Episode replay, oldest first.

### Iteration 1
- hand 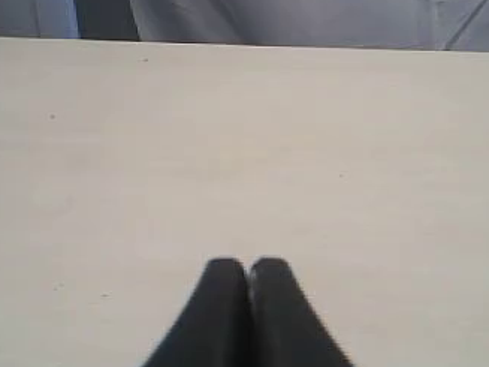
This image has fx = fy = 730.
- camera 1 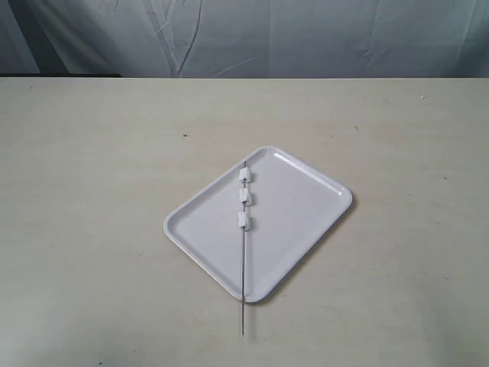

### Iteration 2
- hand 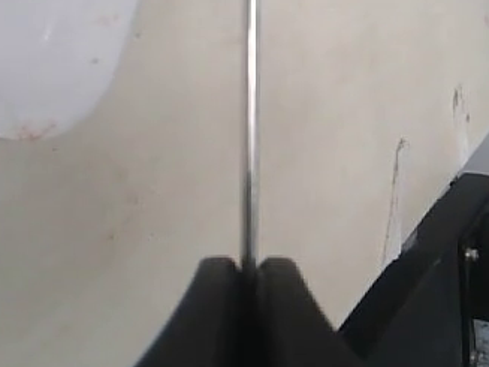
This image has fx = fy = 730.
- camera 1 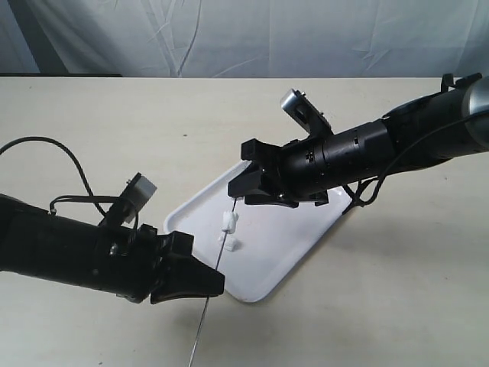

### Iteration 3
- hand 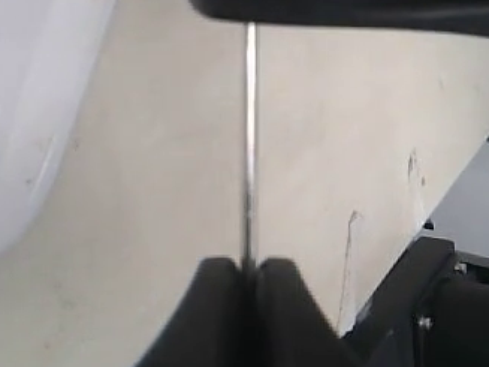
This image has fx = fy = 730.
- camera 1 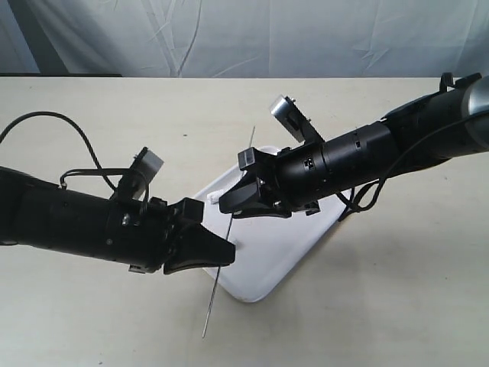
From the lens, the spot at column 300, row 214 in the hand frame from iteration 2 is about 12.3 inches away.
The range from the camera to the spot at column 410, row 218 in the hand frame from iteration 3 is 19.6 inches.
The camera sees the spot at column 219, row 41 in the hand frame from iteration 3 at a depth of 11.4 inches.
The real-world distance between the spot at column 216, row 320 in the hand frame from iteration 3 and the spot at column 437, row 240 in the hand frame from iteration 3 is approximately 16.8 inches.
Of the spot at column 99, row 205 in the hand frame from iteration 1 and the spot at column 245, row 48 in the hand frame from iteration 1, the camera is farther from the spot at column 245, row 48 in the hand frame from iteration 1.
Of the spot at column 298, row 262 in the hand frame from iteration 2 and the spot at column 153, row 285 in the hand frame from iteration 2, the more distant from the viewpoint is the spot at column 298, row 262 in the hand frame from iteration 2.
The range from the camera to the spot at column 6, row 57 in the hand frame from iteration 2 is 6.9 inches.
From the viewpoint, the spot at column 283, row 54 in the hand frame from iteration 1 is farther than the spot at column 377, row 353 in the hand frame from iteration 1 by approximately 11.3 inches.
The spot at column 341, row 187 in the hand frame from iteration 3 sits 15.8 inches from the camera.
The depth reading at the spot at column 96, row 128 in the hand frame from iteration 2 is 8.1 inches.
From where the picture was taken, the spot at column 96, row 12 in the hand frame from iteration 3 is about 8.7 inches away.
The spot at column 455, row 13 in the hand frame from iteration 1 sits 30.0 inches from the camera.
